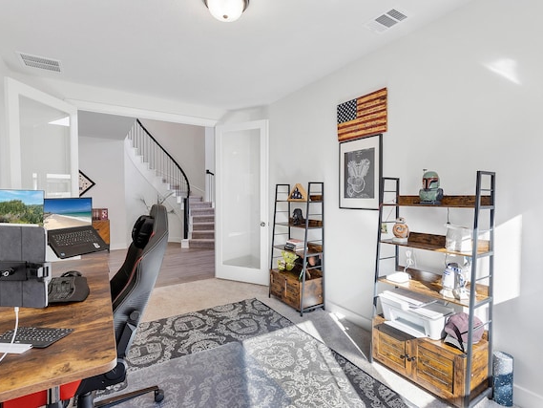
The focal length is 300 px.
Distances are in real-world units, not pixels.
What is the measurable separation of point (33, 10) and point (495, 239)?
331cm

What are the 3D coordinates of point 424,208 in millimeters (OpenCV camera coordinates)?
(1126, 35, 2197)

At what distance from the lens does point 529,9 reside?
1658 mm

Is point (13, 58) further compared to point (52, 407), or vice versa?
point (13, 58)

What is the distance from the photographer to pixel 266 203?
3875mm

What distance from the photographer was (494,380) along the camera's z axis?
174cm

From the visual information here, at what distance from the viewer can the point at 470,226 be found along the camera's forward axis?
6.24 feet

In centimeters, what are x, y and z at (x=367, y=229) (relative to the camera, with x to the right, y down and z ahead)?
(86, 23, 267)

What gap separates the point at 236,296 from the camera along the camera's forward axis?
138 inches

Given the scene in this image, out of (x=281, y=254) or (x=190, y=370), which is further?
(x=281, y=254)

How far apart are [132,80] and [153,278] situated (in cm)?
261

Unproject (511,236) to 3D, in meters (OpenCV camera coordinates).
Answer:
(1.41, 0.19, 1.75)

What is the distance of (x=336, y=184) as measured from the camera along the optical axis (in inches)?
117

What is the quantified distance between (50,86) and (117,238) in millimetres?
4057

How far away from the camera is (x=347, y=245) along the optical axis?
287 centimetres

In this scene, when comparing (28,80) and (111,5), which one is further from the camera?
(28,80)

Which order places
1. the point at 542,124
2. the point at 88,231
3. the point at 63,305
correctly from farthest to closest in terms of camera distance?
1. the point at 88,231
2. the point at 542,124
3. the point at 63,305

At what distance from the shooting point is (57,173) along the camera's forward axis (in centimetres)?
307

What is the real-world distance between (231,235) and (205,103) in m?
1.82

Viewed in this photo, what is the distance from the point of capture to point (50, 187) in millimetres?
2997

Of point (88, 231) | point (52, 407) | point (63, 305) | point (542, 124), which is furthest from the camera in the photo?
point (88, 231)

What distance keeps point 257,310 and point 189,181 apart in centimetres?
587

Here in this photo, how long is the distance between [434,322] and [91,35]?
3.13 m
